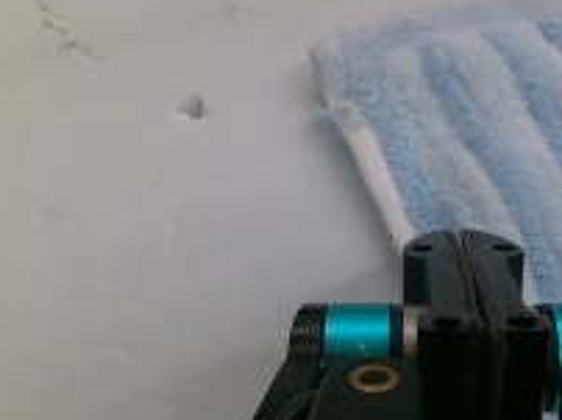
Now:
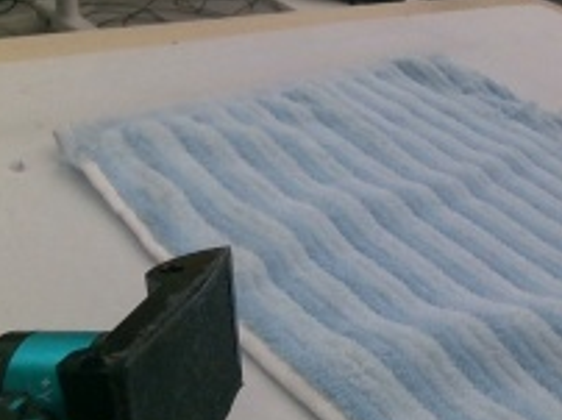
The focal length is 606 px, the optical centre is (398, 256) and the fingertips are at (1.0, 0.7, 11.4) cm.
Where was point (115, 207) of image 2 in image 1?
[399, 241]
